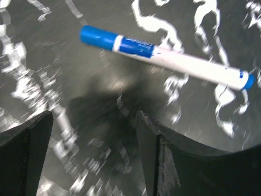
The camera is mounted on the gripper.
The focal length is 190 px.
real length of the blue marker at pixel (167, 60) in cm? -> 15cm.
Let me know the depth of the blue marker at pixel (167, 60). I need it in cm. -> 16cm.
